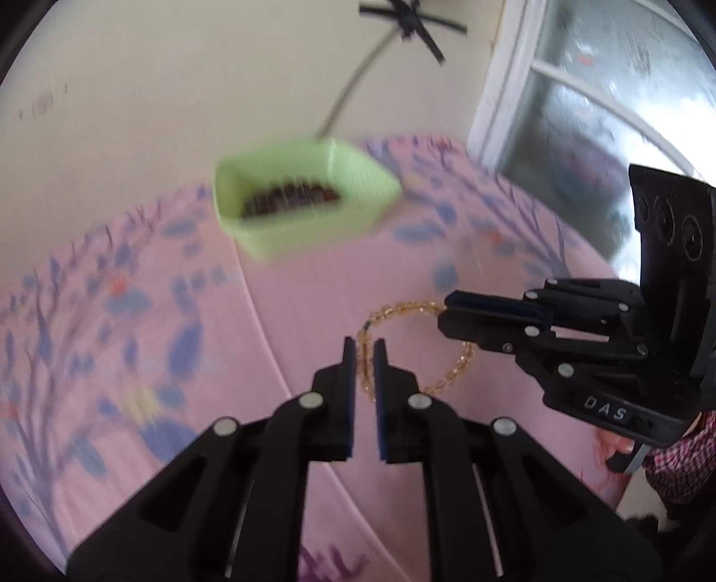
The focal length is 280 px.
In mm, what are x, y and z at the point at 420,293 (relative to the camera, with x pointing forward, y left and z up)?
(239, -52, -8)

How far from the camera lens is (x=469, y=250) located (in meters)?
0.287

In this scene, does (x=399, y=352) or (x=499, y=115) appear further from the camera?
(x=499, y=115)

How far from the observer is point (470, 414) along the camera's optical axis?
0.170 metres

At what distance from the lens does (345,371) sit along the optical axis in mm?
97

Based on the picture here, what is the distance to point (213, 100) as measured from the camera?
0.797ft

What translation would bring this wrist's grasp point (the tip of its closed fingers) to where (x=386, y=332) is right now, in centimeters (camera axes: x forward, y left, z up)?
(7.9, -2.0, -0.3)

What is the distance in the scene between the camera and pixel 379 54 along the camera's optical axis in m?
0.306

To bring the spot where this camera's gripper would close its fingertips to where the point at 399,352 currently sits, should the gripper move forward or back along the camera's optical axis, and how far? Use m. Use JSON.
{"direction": "forward", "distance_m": 0.069}

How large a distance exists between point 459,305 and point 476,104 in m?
0.573

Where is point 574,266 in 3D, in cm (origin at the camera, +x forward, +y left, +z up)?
(30.2, -29.8, 2.4)

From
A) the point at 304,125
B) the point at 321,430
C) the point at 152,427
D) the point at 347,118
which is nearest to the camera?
the point at 321,430

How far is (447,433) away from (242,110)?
0.378 meters

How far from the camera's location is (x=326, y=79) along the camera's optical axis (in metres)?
0.302

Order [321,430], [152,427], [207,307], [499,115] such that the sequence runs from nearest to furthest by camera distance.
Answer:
[321,430] < [152,427] < [207,307] < [499,115]

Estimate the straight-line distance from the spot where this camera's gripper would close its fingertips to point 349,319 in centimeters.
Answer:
8.4

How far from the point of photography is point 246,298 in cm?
21.6

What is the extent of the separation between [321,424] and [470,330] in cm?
8.8

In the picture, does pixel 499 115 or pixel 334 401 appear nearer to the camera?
pixel 334 401

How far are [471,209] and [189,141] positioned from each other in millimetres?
384

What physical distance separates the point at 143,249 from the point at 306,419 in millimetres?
298

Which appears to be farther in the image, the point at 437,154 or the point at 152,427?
the point at 437,154

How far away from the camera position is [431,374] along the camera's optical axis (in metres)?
0.190

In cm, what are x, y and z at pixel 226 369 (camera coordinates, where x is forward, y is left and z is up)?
(17.3, 9.6, -6.1)

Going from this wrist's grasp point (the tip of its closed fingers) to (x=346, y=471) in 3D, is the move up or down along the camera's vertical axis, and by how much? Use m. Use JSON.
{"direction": "down", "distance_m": 0.080}

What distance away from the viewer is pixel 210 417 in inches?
5.85

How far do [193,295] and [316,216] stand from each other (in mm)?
128
